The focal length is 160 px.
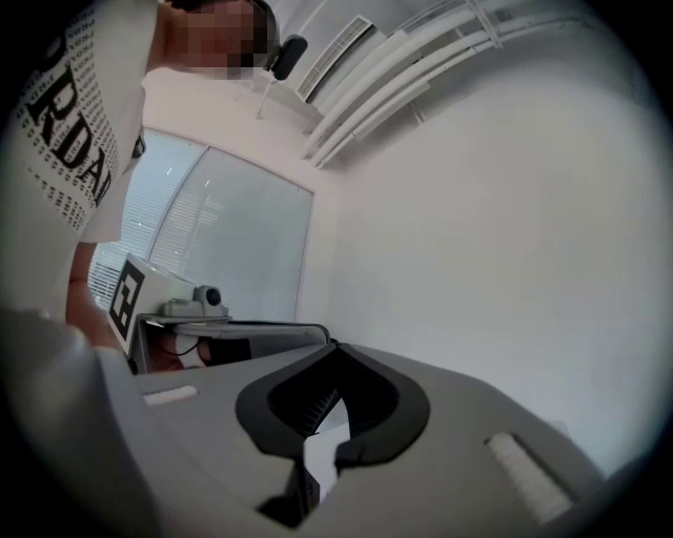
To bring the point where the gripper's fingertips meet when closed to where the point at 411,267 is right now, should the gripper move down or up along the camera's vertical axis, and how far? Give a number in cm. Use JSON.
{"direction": "up", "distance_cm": 4.6}

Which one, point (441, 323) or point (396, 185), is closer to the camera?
point (441, 323)

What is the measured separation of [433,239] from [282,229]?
1020mm

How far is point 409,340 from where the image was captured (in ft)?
2.293

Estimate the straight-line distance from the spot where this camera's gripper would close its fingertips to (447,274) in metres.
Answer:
0.726

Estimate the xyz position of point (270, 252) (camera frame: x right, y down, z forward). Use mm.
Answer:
(-480, -96, 1080)

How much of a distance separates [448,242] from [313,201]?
3.790 ft

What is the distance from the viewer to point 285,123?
134.0cm

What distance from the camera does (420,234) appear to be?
0.784 metres

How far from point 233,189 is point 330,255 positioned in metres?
0.943

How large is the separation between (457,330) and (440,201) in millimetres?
636

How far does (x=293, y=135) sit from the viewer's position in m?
1.382

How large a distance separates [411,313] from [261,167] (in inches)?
59.08

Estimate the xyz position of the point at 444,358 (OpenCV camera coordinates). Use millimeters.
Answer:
(458, 400, 549)

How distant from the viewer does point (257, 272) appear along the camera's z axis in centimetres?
99.8

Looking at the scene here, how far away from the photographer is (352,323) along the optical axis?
1.040 meters

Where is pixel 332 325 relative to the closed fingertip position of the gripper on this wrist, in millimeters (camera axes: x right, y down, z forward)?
(-33, 413, 1094)

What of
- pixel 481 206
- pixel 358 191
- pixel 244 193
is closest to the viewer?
pixel 481 206

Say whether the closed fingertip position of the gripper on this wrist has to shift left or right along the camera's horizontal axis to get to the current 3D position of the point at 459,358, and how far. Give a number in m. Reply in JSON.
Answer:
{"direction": "right", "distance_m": 0.506}

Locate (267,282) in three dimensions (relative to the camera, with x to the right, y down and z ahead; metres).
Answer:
(-0.484, 0.110, 1.034)

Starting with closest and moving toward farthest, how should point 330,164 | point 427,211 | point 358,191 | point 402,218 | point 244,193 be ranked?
point 427,211
point 402,218
point 244,193
point 358,191
point 330,164

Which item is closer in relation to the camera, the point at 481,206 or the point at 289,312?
the point at 481,206

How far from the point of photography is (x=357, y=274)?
1.118 metres

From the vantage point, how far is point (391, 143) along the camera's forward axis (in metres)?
1.102

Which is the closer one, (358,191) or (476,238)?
(476,238)

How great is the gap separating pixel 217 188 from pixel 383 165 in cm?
127.1

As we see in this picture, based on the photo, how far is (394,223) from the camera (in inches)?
37.05
